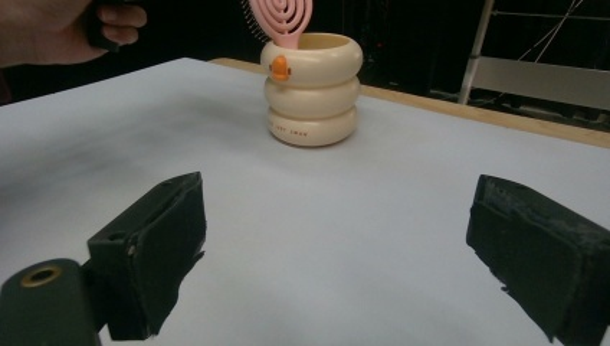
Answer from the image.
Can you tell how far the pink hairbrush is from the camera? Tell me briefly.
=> Around 11.1 inches.
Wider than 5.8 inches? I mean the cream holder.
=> No
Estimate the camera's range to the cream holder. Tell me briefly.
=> Looks like 11.4 inches.
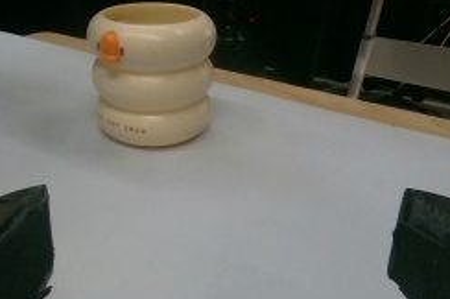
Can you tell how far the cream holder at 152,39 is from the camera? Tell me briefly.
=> Around 11.2 inches.
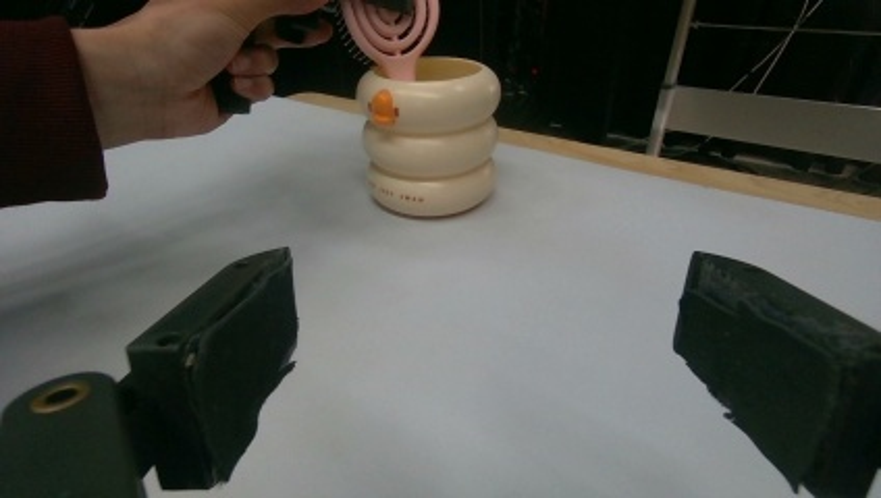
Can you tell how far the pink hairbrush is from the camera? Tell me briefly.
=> Around 11.8 inches.
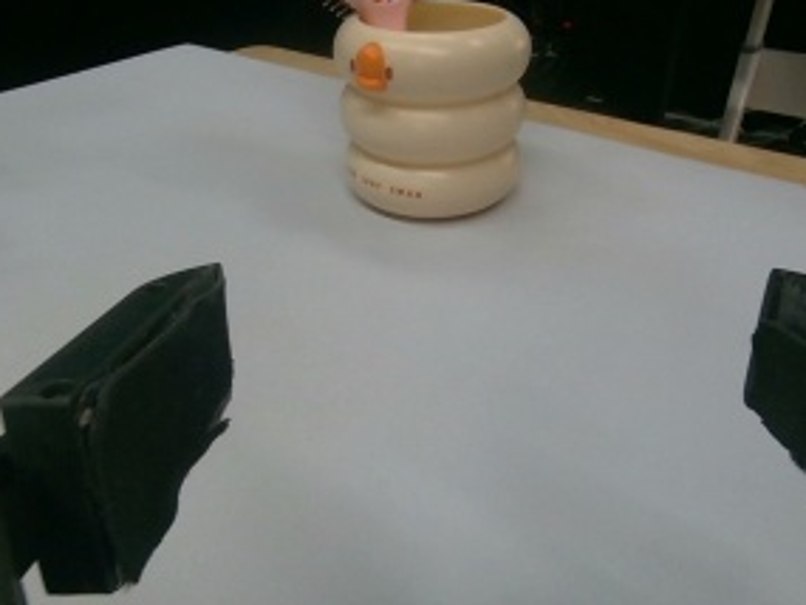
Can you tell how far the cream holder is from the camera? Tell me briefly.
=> Around 11.7 inches.
